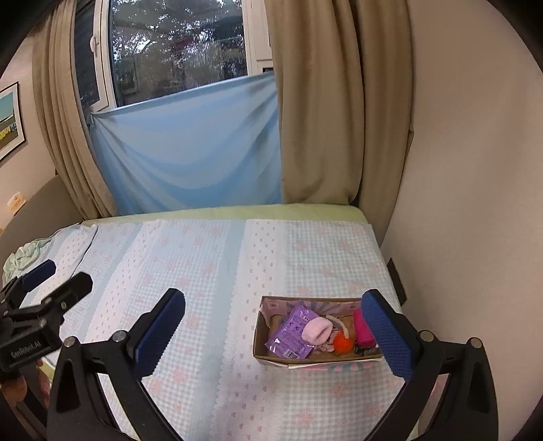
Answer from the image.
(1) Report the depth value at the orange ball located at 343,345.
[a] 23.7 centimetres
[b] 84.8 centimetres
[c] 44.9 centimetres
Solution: c
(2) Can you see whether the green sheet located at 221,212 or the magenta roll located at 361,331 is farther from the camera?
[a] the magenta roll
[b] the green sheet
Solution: b
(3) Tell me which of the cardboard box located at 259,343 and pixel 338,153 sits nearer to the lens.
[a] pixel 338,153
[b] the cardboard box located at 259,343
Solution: b
